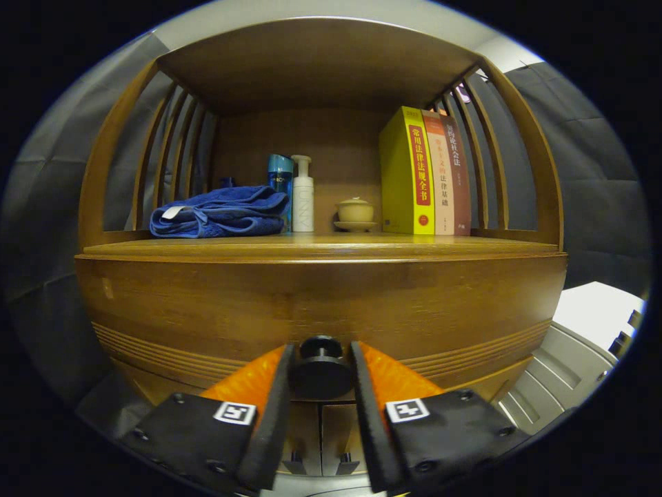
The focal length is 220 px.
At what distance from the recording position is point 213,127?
0.45 metres

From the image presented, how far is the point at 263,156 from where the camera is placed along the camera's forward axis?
50.8 centimetres

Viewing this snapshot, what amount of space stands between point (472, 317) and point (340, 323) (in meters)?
0.12

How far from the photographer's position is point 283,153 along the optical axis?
0.51m

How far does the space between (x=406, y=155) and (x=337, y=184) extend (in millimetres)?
206

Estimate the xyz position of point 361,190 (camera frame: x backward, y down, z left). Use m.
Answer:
(-0.528, -0.164, -0.076)

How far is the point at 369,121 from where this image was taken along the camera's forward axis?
0.50m

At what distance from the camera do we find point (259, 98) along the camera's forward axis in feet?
1.34

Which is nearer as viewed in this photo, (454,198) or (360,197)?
(454,198)

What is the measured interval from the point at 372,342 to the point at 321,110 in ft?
2.04

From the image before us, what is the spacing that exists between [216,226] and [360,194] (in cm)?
37.0

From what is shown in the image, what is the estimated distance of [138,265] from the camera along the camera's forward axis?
0.14 m

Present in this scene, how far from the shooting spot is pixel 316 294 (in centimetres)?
15.2

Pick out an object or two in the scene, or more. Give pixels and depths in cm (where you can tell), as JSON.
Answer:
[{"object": "countertop", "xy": [317, 246]}, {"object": "saucer", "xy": [355, 226], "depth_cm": 45.9}, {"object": "white pump bottle", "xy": [303, 195], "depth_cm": 47.6}, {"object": "folded blue towel", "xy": [218, 212], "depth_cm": 25.6}, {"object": "teal cylindrical bottle", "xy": [281, 176], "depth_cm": 45.3}, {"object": "thick yellow book", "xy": [405, 172], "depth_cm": 37.5}]

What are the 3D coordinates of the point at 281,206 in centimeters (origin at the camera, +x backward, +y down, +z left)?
(-33.0, -7.5, 7.6)

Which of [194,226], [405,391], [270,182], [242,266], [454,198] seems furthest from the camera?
[270,182]

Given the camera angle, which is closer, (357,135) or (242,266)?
(242,266)

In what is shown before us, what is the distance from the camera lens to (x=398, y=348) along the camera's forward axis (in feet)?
0.52
